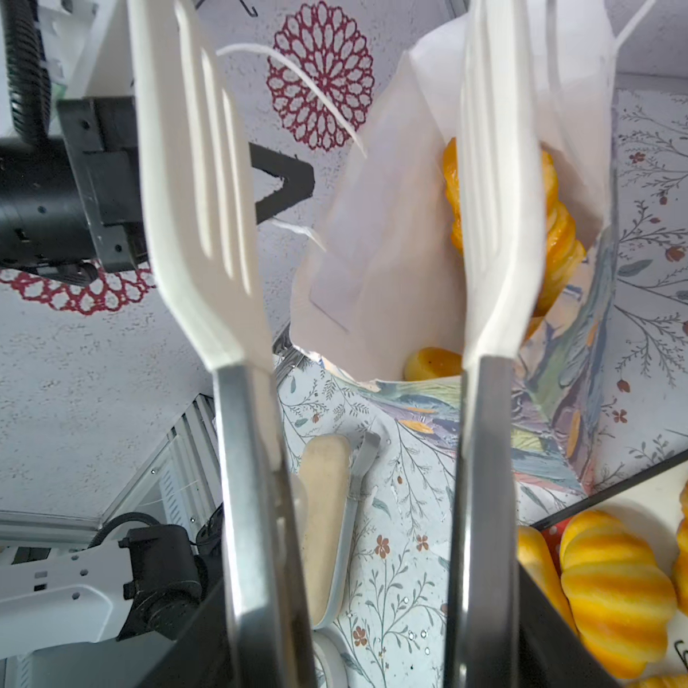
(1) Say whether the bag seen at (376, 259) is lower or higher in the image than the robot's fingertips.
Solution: Higher
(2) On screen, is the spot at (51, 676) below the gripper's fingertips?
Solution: Yes
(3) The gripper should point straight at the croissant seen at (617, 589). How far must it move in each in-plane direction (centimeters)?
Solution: Right 15.7 centimetres, down 16.3 centimetres
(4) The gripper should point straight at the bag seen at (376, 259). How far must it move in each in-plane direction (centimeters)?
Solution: Right 0.2 centimetres, up 1.1 centimetres
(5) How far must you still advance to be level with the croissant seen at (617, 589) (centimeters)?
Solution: 8.9 centimetres
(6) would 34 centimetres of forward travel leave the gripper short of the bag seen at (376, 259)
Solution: No
